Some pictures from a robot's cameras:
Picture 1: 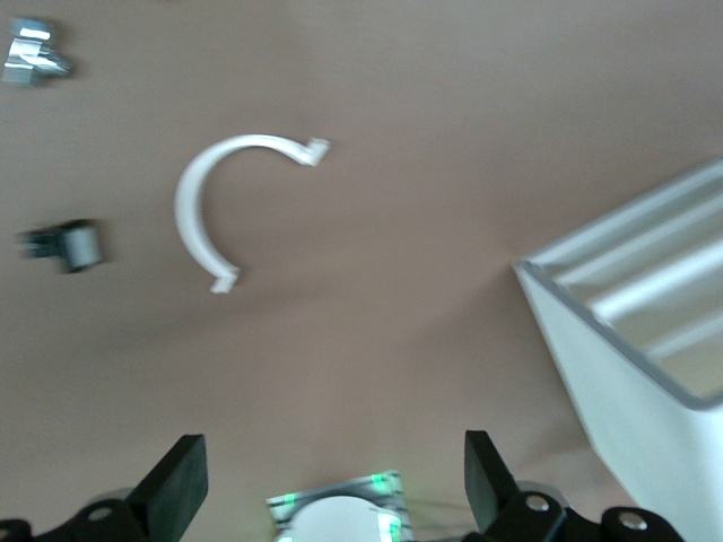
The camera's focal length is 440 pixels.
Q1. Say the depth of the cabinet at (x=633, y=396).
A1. 354 millimetres

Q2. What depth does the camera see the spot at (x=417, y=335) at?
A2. 556 millimetres

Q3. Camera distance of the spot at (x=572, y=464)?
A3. 679 millimetres

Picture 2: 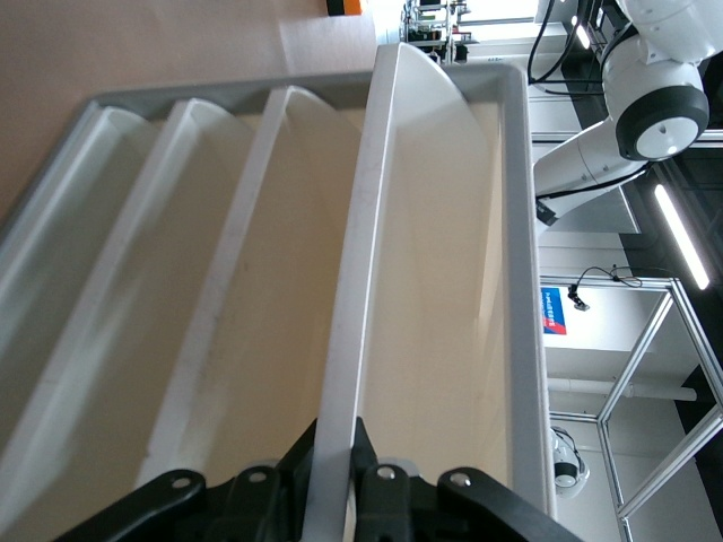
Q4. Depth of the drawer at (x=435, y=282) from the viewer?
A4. 304 millimetres

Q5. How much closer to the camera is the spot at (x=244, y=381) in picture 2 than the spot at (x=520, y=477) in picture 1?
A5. 469 millimetres

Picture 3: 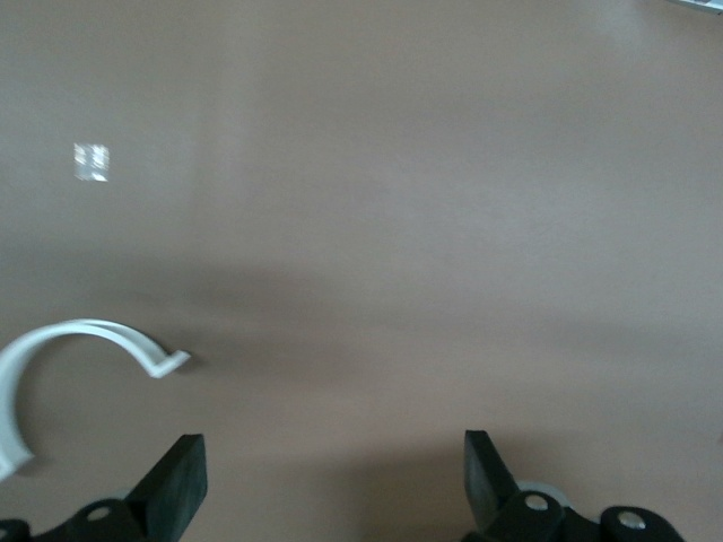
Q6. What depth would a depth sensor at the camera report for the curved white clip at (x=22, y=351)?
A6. 385 millimetres

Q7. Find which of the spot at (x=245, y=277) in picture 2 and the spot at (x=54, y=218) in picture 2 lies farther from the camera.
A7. The spot at (x=54, y=218) in picture 2

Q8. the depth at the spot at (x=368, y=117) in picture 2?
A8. 193 millimetres

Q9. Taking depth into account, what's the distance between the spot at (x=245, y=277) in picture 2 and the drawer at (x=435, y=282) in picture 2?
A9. 142 millimetres

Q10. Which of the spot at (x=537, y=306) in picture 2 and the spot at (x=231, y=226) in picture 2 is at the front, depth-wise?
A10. The spot at (x=537, y=306) in picture 2

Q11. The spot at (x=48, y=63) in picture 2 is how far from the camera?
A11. 270 millimetres

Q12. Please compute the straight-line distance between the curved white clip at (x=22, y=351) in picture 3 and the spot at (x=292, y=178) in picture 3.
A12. 285 millimetres

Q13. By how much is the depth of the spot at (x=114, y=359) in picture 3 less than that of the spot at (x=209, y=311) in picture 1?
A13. 108 millimetres

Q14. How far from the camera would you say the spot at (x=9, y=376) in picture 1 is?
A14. 512 millimetres

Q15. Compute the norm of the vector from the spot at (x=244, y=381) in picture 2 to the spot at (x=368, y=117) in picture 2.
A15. 134 millimetres

